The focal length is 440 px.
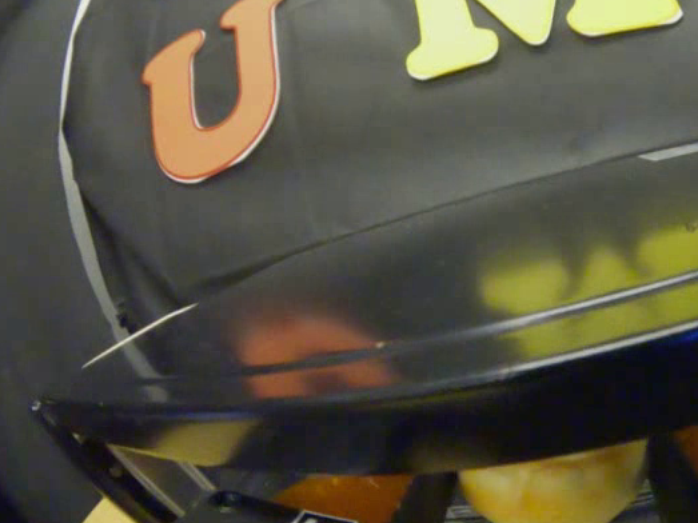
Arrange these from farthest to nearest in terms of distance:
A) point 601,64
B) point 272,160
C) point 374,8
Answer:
point 272,160 → point 374,8 → point 601,64

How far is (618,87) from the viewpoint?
391 millimetres

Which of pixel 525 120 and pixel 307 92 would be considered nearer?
pixel 525 120

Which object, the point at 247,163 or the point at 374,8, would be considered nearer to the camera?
the point at 374,8

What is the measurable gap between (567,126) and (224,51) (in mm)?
581

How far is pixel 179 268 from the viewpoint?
757mm

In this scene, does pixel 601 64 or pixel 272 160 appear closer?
pixel 601 64

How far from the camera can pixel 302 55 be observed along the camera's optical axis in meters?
0.570

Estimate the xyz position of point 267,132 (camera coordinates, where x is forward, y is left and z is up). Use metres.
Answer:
(0.613, 0.136, 0.207)

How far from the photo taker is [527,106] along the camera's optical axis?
0.442 meters

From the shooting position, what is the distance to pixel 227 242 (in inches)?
26.84

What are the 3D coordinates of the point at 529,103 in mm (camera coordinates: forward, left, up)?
(441, -197, 215)

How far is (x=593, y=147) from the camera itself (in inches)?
16.47

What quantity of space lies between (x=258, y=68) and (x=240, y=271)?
0.350 m

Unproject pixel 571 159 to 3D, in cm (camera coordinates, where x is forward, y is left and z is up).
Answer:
(43.1, -24.9, 13.7)

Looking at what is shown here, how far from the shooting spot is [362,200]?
55.2 centimetres

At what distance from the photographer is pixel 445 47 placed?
1.550 feet

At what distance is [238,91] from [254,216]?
0.228 meters

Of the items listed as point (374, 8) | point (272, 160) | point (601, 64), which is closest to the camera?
point (601, 64)

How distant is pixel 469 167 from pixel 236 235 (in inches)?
14.95

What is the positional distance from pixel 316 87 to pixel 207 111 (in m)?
0.231

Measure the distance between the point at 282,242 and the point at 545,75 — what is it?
0.433m

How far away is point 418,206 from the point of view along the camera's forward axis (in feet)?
1.703
